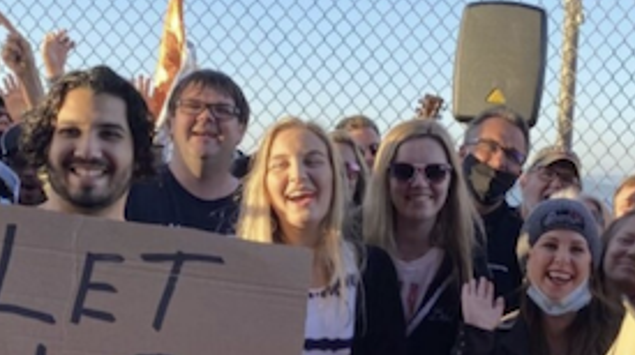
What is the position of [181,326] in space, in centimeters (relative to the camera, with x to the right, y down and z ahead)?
(-28, 30, 239)

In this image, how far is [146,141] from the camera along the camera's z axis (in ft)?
9.51

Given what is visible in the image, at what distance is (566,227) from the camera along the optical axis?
3173 mm

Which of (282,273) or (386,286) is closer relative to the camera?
(282,273)

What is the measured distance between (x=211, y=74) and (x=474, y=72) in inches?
98.0

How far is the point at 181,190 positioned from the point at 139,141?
576 millimetres

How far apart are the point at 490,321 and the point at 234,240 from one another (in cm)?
80

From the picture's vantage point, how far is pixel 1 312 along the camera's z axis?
7.71 ft

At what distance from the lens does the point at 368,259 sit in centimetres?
304

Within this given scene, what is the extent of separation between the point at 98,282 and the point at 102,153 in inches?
17.3

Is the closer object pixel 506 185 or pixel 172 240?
pixel 172 240

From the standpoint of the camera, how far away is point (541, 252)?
124 inches

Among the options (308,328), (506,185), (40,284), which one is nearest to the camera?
(40,284)

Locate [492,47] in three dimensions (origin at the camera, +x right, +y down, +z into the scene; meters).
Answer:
(0.86, -0.64, 5.64)

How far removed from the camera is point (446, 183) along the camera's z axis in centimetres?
332

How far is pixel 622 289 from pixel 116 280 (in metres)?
1.74

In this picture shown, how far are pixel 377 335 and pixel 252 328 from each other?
0.61m

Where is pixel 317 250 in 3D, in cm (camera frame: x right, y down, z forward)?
(0, 19, 295)

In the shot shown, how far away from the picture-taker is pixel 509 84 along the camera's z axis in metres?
5.79

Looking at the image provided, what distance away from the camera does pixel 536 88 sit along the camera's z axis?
19.4 feet

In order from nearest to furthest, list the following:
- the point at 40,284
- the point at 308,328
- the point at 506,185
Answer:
the point at 40,284
the point at 308,328
the point at 506,185

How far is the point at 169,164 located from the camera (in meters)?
3.61

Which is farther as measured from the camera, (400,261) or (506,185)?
(506,185)
